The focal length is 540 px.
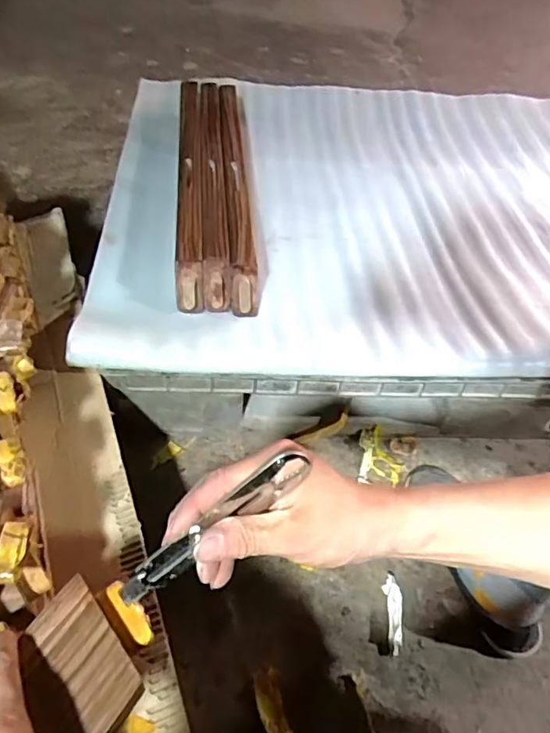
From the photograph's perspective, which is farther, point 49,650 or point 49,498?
point 49,498

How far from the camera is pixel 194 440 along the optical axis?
877 millimetres

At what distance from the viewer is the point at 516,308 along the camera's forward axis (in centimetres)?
84.6

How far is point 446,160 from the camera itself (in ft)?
4.211

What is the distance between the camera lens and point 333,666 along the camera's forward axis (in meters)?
0.671

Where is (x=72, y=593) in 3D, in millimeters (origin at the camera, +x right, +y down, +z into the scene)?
(-134, 151, 362)

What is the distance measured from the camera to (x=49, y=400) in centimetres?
71.1

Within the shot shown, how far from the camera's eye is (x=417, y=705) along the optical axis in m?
0.652

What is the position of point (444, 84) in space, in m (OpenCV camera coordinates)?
(0.673, -1.122, 2.162)

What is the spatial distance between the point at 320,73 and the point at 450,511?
7.300 ft

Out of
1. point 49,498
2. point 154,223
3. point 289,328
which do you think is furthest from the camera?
point 154,223

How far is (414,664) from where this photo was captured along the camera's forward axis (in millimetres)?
682

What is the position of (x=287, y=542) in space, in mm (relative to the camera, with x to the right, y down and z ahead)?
(7, 102, 317)

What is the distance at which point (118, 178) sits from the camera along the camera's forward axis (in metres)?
1.087

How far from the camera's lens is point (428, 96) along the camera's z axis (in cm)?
139.4

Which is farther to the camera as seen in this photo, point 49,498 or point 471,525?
point 49,498

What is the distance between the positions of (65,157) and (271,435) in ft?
3.727

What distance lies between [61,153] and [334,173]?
0.871 metres

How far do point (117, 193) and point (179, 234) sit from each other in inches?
10.99

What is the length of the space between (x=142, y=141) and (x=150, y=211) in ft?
1.038

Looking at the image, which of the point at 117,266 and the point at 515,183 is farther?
the point at 515,183

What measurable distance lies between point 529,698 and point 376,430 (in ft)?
1.335

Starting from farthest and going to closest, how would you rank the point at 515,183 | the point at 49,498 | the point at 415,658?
the point at 515,183, the point at 415,658, the point at 49,498
